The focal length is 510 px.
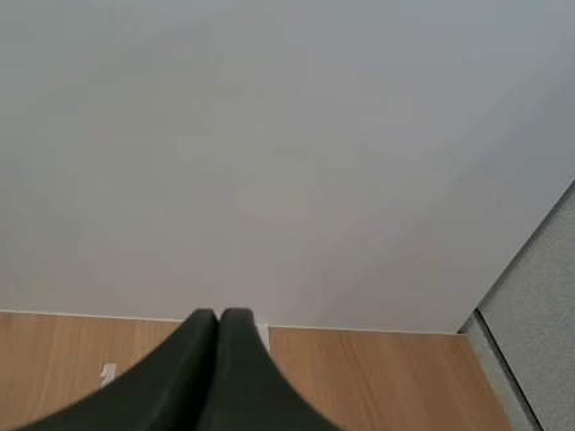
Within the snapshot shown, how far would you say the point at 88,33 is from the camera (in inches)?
13.50

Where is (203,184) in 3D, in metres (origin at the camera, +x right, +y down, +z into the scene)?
(-0.075, -0.027, 0.446)

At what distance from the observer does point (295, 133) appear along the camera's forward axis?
1.380 feet

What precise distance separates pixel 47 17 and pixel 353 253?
0.352 m

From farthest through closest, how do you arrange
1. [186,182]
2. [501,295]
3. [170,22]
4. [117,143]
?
[501,295] > [186,182] > [117,143] > [170,22]

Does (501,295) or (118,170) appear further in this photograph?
(501,295)

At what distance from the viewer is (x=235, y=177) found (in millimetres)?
445

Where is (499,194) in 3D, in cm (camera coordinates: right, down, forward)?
(20.9, -2.1, 49.8)

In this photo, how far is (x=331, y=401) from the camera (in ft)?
1.771

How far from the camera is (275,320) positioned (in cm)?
59.3

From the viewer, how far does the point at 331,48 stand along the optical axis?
0.372m

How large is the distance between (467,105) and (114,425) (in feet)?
1.372

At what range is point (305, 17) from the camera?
1.163 ft

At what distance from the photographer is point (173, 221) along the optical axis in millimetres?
471

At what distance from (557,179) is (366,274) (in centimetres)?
21.4

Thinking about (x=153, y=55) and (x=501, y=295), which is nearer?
(x=153, y=55)

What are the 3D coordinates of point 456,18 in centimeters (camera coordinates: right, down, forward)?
(12.5, -14.6, 36.8)

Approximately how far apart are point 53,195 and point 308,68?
9.69 inches

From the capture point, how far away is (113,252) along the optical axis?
0.490m

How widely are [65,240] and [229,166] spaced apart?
176mm

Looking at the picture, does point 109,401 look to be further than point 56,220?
No

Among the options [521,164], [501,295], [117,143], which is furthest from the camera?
[501,295]

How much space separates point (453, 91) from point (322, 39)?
12.3cm
